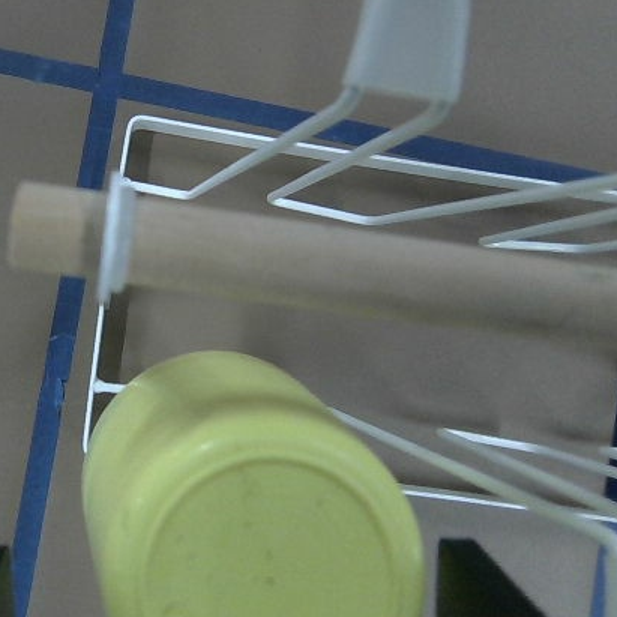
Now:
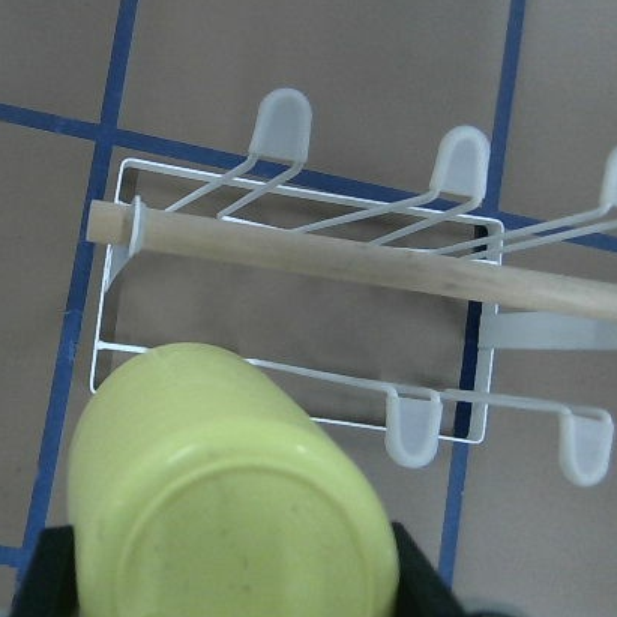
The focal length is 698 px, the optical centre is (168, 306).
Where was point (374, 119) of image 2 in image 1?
[493, 57]
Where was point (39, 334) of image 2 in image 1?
[13, 369]
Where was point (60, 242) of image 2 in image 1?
hidden
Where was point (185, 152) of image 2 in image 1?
[220, 107]
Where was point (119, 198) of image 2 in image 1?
[124, 175]
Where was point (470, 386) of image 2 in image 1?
out of view
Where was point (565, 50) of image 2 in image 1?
out of view
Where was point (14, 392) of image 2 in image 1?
out of view
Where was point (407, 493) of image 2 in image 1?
[535, 592]
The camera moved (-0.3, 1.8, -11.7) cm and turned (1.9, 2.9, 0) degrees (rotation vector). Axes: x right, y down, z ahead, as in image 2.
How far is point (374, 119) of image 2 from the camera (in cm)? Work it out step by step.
Same point in image 1: (493, 57)
Lens distortion: small
Without the rotation = (493, 57) rotated by (-1.9, -2.9, 0) degrees = (448, 88)
Disparity in x = 448 - 374 = 74 px
Pixels from centre = 448 - 168 = 280 px
Depth = (focal length * move right - pixels from centre * move ahead) / disparity = (698 * (-0.3) - 280 * (-11.7)) / 74 = (-209.4 - (-3276)) / 74 = 3066.6 / 74 = 41.4 cm
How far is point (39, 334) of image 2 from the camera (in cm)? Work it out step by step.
Same point in image 1: (13, 369)
Lens distortion: small
Without the rotation = (13, 369) rotated by (-1.9, -2.9, 0) degrees = (-25, 393)
Disparity in x = -25 - 39 = -64 px
Pixels from centre = -25 - 168 = -193 px
Depth = (focal length * move right - pixels from centre * move ahead) / disparity = (698 * (-0.3) - (-193) * (-11.7)) / (-64) = (-209.4 - 2258.1) / (-64) = -2467.5 / (-64) = 38.6 cm
